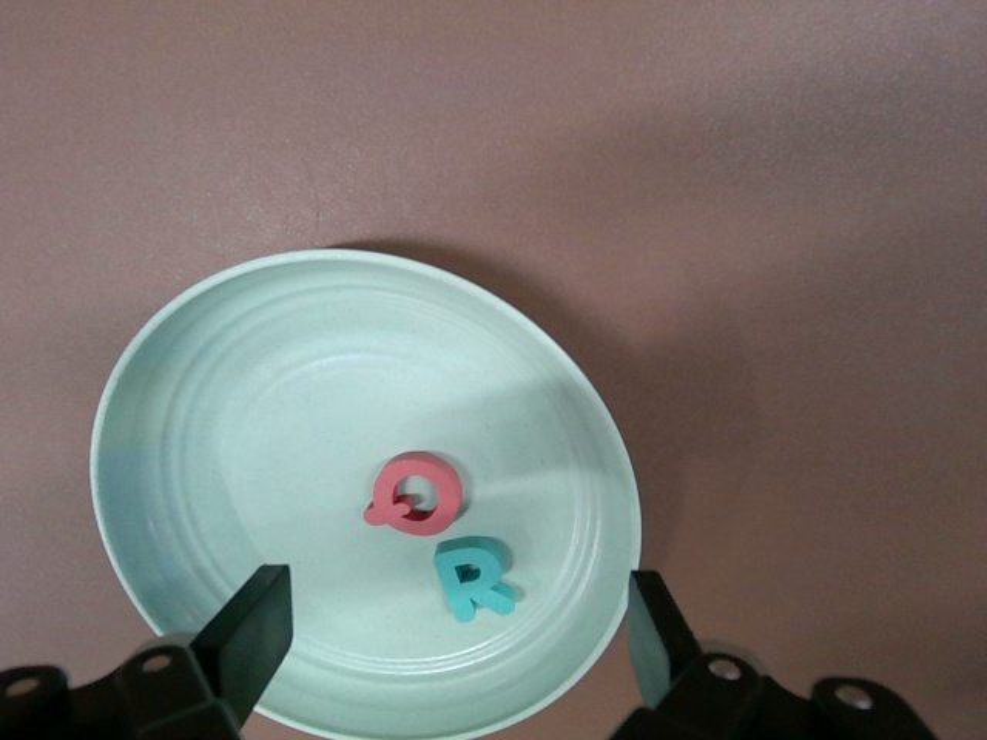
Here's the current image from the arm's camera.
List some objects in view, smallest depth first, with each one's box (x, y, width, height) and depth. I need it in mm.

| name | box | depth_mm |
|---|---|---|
| light green plate | [91, 250, 549, 488] | 230 |
| teal letter R | [433, 536, 84, 87] | 238 |

